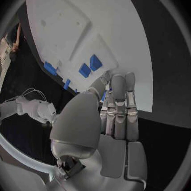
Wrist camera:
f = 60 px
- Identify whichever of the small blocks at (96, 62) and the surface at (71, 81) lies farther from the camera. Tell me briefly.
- The surface at (71, 81) is deeper.
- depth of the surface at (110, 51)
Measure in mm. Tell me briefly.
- It's 82 millimetres away.
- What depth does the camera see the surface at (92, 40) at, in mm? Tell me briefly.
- Close to 74 millimetres.
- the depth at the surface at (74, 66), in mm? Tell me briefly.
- 159 millimetres or so.
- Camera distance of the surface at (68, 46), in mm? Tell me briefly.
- It's roughly 99 millimetres from the lens.
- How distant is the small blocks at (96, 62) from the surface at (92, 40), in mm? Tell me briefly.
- About 28 millimetres apart.
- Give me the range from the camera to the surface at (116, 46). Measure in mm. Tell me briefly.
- 72 millimetres, roughly.
